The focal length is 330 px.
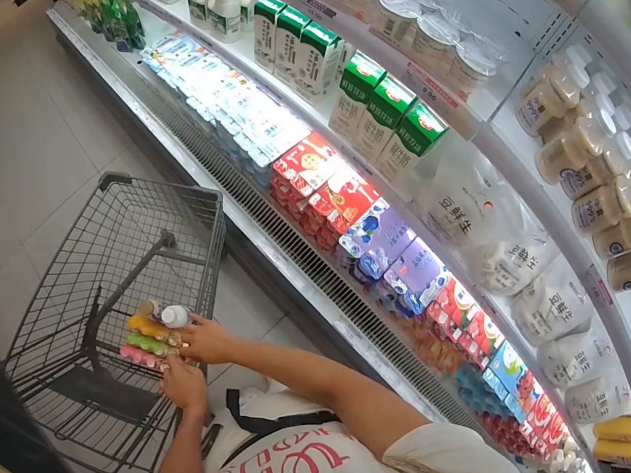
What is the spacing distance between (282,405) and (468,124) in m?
0.519

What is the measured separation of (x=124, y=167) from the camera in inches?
58.76

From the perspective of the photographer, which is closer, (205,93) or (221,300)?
(205,93)

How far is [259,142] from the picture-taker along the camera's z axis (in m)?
0.843

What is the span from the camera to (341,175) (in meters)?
0.859

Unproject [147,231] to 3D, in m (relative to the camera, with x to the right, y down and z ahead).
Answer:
(-0.545, -0.018, 0.984)

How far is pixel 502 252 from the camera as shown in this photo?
67.6 cm

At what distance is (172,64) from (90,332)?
101.2 cm

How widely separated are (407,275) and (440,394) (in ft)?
1.607

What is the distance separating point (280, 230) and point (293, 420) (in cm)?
71.5

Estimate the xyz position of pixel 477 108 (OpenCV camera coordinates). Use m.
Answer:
(0.259, -0.196, 0.446)

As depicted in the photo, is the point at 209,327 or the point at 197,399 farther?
the point at 209,327

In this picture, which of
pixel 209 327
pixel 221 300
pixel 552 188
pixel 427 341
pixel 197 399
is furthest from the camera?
pixel 221 300

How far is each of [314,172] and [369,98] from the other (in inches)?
10.62

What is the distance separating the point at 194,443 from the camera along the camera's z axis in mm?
447

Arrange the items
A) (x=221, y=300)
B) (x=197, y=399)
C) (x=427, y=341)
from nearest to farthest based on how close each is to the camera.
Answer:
(x=197, y=399) < (x=427, y=341) < (x=221, y=300)

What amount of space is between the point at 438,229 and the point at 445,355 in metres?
0.423

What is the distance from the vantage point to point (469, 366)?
820 mm

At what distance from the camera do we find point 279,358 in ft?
1.609

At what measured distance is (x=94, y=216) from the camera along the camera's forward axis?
771 mm

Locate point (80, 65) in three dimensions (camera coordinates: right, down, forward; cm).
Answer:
(-140.2, -107.6, 145.2)

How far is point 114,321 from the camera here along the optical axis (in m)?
0.904

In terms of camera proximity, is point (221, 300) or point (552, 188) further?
point (221, 300)
